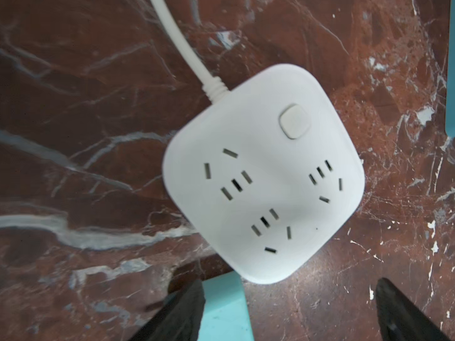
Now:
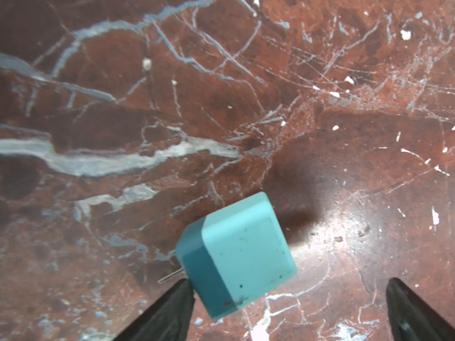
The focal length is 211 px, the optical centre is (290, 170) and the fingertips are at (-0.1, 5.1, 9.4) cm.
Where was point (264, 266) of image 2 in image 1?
out of view
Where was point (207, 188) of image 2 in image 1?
[194, 263]
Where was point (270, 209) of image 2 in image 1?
[242, 292]
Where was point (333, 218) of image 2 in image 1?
[293, 293]
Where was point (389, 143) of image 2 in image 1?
[342, 236]
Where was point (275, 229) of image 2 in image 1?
[243, 310]
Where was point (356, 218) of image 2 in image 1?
[310, 293]
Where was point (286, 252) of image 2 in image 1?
[249, 329]
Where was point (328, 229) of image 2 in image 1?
[288, 302]
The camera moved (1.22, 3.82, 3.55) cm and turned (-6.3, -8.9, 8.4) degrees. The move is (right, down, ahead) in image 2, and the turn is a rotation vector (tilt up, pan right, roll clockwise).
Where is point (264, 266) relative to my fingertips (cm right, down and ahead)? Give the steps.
Same point in image 1: out of view, so can't triangulate
Depth ≈ 9.7 cm
Right of the camera ≈ -1.2 cm
Down from the camera ≈ 4.1 cm
From the fingertips = (right, down, depth) - fingertips = (-1.2, 4.1, 9.7) - (-0.1, 5.1, 9.4) = (-1.1, -1.0, 0.3) cm
Would the fingertips close on that exact spot? maybe
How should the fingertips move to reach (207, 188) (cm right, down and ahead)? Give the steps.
Same point in image 1: (194, 263)
Lens distortion: small, but non-square pixels can throw off triangulation
Depth ≈ 11.2 cm
Right of the camera = (x - centre x) * depth / focal length = (207 - 290) * 11.2 / 211 = -4.4 cm
Down from the camera = (y - centre y) * depth / focal length = (188 - 170) * 11.2 / 211 = 1.0 cm
From the fingertips = (right, down, depth) - fingertips = (-4.4, 1.0, 11.2) - (-0.1, 5.1, 9.4) = (-4.3, -4.1, 1.8) cm
Would the fingertips close on that exact spot? no
